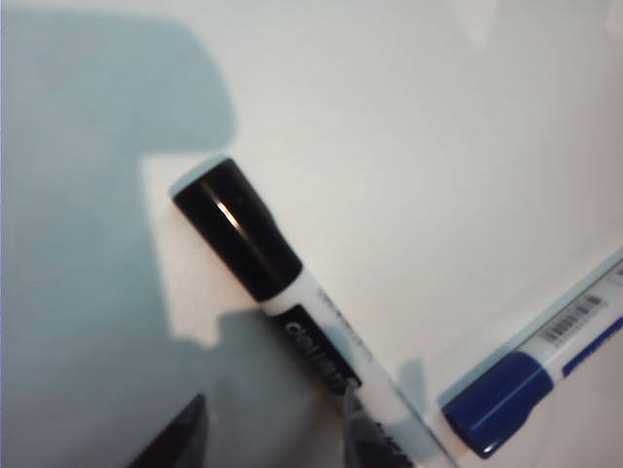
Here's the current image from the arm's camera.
- How long does the black cap measure from end to end?
- 0.031 m
- distance from camera to the blue marker?
- 0.128 m
- How wide do my fingers need to spread to hold the black cap?
- 0.015 m
- How far are the blue marker at (492, 409) and the black cap at (221, 204) from each other?
- 0.097 m
